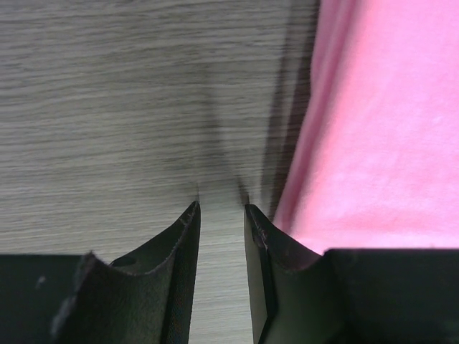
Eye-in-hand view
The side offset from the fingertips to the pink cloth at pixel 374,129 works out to 7.4 centimeters to the right.
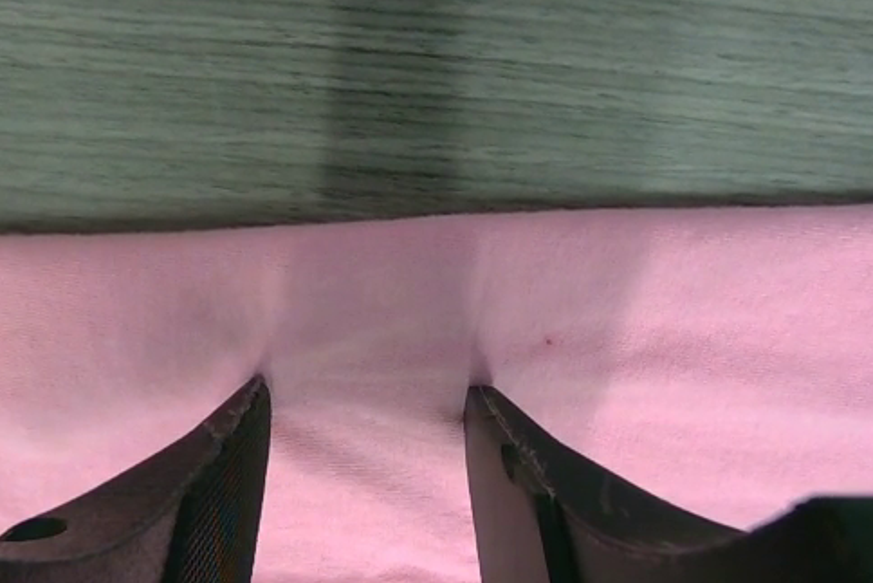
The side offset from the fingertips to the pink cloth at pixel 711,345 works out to 6.8 centimeters to the right.
